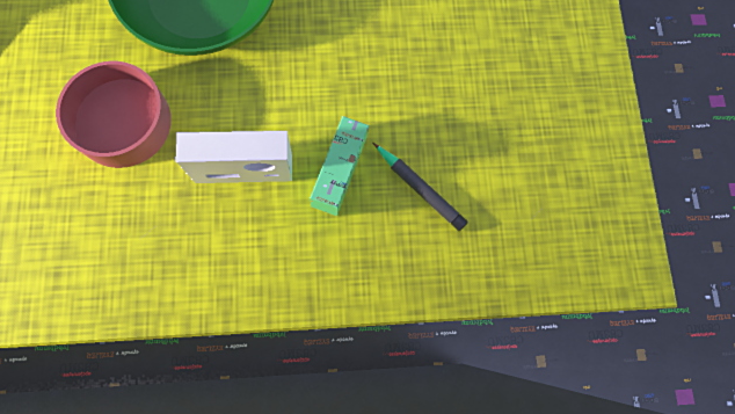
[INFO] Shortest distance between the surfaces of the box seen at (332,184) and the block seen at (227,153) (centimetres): 2.2
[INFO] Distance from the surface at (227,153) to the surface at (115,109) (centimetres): 13.1
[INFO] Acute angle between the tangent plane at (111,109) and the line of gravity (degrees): 90
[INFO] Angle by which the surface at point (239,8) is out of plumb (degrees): 88
